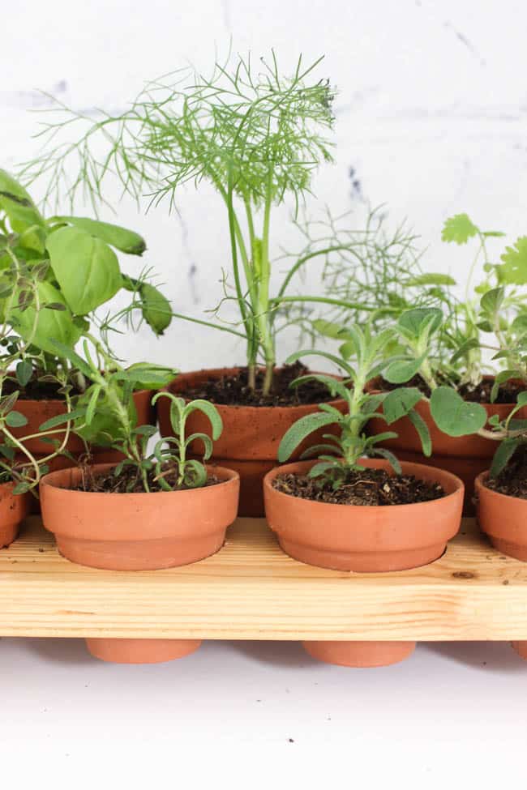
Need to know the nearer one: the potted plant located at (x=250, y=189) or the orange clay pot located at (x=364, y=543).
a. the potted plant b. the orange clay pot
b
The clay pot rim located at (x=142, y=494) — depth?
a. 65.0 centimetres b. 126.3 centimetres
a
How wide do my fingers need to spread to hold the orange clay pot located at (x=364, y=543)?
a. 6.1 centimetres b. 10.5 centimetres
b
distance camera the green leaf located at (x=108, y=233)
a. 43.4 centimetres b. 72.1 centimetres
b
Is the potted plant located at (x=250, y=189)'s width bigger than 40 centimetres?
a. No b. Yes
a
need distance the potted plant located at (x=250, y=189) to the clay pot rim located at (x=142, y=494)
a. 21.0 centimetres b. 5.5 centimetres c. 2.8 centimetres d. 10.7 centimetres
a
